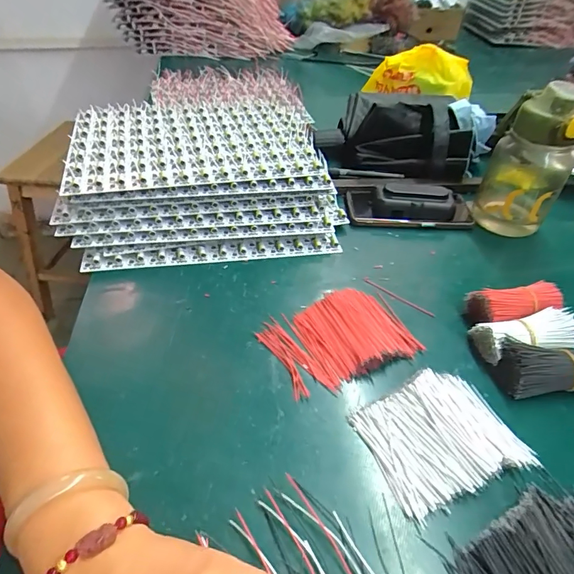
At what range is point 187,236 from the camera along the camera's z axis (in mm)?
462

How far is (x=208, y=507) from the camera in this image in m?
0.28

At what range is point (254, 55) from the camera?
100.2 centimetres

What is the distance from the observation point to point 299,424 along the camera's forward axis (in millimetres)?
325

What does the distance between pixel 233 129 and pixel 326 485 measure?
0.47 meters

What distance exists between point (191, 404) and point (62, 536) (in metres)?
0.13

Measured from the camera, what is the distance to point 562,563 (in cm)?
24.9

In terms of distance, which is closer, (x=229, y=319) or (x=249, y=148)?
(x=229, y=319)

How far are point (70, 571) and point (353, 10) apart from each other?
1.12 meters

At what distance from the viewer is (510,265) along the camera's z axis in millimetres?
484

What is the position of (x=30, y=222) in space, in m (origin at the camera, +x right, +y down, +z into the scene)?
(-0.691, -0.175, 1.104)

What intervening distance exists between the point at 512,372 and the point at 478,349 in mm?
39

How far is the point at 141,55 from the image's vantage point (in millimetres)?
1031

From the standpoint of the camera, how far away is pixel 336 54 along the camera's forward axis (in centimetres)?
103.5

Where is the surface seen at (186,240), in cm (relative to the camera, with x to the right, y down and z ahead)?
(-11.4, -5.2, 46.2)

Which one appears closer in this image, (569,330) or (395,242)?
(569,330)

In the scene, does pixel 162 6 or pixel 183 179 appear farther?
pixel 162 6

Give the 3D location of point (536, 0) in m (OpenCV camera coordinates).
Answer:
(0.614, -0.703, 1.007)

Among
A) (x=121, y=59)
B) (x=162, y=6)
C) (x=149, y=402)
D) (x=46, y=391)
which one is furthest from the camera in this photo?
(x=121, y=59)

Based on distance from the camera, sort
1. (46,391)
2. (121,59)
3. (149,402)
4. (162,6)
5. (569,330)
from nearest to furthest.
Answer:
1. (46,391)
2. (149,402)
3. (569,330)
4. (162,6)
5. (121,59)

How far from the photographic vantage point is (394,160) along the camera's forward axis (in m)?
0.59

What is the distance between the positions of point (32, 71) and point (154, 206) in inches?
44.19

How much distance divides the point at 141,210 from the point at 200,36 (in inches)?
29.87
